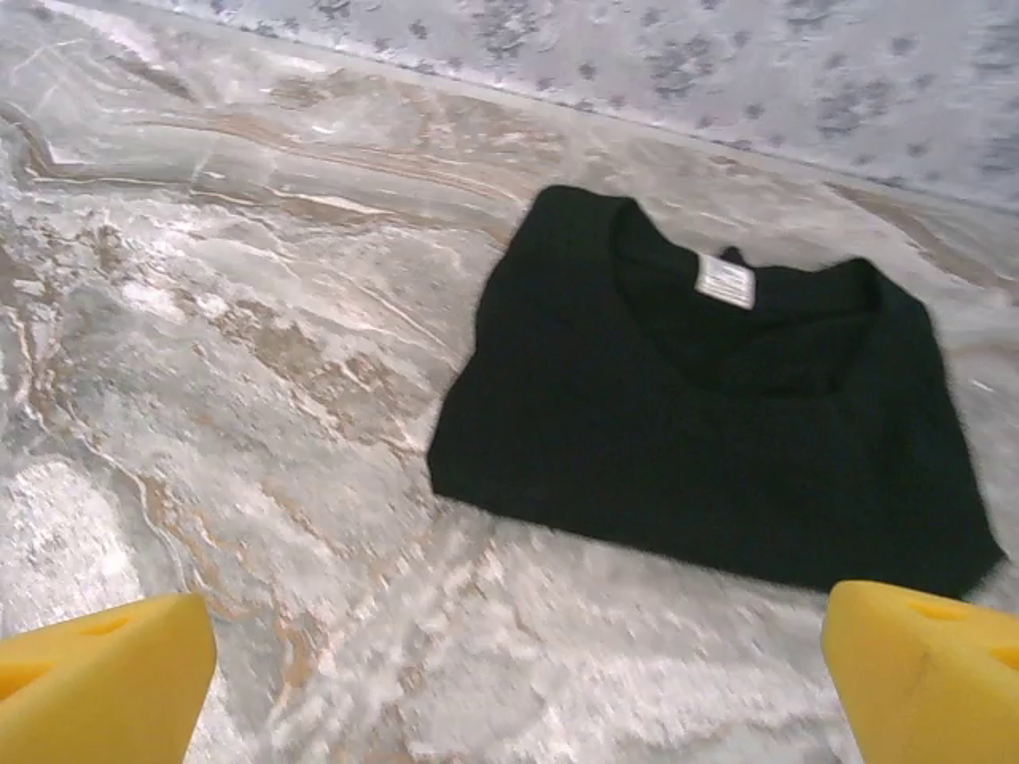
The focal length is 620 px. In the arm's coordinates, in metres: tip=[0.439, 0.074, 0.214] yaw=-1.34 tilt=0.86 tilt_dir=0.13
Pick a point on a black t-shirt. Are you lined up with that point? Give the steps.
Black t-shirt: at (717, 413)
Going straight down, the gripper lands at: (466, 641)
Offset right in the image ≈ 0.113 m
Offset up in the image ≈ 0.095 m
Image right, in the arm's axes = (cos(yaw), sin(yaw)) = (cos(-1.34), sin(-1.34)) = (0.229, -0.973)
Image up, in the arm's axes = (-sin(yaw), cos(yaw)) = (0.973, 0.229)
Move = offset right × image right + offset up × image up = 0.113 × (0.229, -0.973) + 0.095 × (0.973, 0.229) = (0.118, -0.088) m
Target = tip + move = (0.439, 0.074) + (0.118, -0.088) = (0.557, -0.014) m
Length of the move = √(0.118² + (-0.088)²) = 0.147 m
Lined up (within 0.02 m)? 0.147 ≥ 0.02, so no
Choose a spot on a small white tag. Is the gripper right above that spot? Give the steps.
Small white tag: at (723, 280)
Going straight down, the gripper lands at: (466, 641)
Offset right in the image ≈ 0.127 m
Offset up in the image ≈ 0.166 m
Image right, in the arm's axes = (cos(yaw), sin(yaw)) = (cos(-1.34), sin(-1.34)) = (0.229, -0.973)
Image up, in the arm's axes = (-sin(yaw), cos(yaw)) = (0.973, 0.229)
Move = offset right × image right + offset up × image up = 0.127 × (0.229, -0.973) + 0.166 × (0.973, 0.229) = (0.191, -0.086) m
Target = tip + move = (0.439, 0.074) + (0.191, -0.086) = (0.630, -0.012) m
Length of the move = √(0.191² + (-0.086)²) = 0.209 m
Lined up (within 0.02 m)? 0.209 ≥ 0.02, so no
